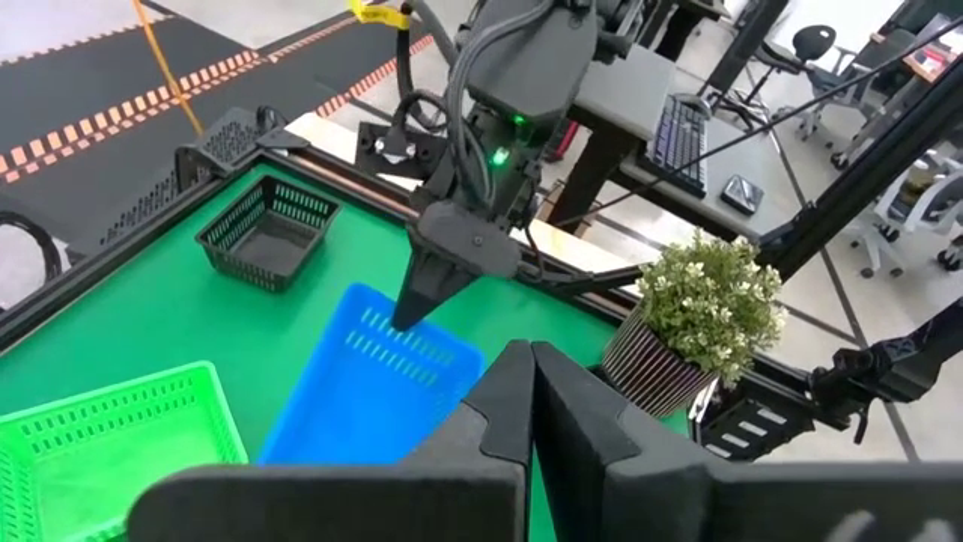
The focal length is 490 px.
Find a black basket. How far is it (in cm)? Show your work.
Pixel: (262, 238)
Edge pixels: (232, 205), (306, 257)
Apparent size = sqrt((306 - 232)^2 + (257 - 205)^2) = 90 px
True size: about 11.0 cm
Depth = focal length * true size / apparent size = 490 * 11.0 / 90 = 59.9 cm
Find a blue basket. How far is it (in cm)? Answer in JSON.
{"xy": [385, 383], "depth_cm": 35.6}
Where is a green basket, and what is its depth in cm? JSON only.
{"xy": [101, 441], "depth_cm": 41.0}
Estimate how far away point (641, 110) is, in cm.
105.1
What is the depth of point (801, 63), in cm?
475.3
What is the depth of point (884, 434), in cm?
242.7
